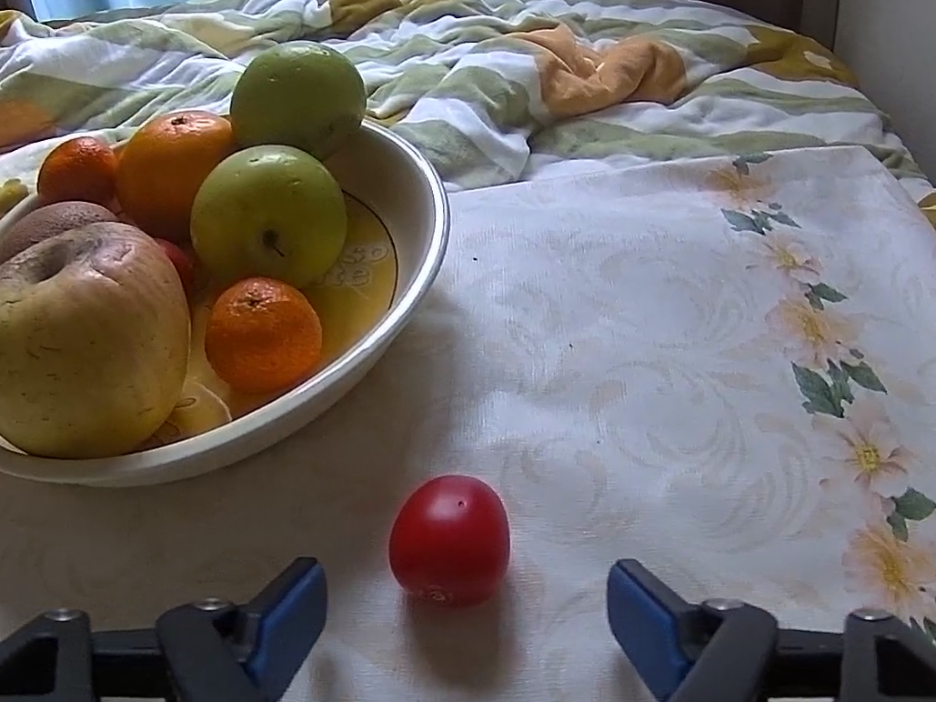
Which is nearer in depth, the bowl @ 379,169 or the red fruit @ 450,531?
red fruit
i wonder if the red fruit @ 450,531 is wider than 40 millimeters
No
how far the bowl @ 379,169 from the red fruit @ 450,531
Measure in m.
0.157
